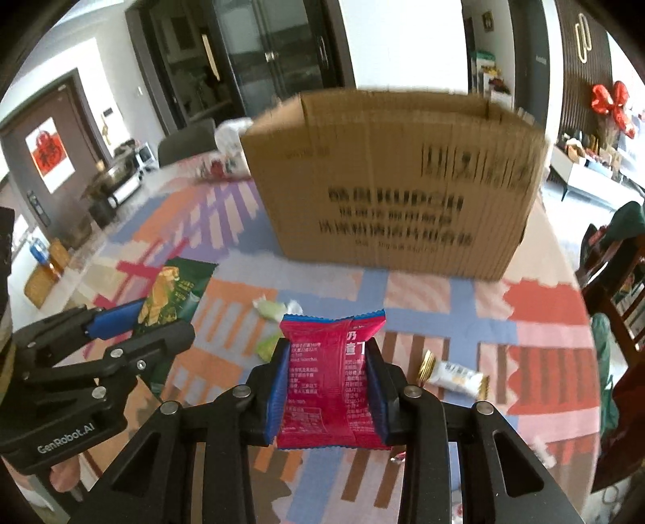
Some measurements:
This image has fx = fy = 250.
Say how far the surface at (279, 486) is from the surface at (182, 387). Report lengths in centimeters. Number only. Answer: 13.1
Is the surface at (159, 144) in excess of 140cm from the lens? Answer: no
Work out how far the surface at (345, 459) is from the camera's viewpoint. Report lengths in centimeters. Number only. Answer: 14.1
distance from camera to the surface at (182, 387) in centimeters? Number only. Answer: 19.5
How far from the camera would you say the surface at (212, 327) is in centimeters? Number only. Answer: 23.7
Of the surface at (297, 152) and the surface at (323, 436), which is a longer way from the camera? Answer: surface at (297, 152)
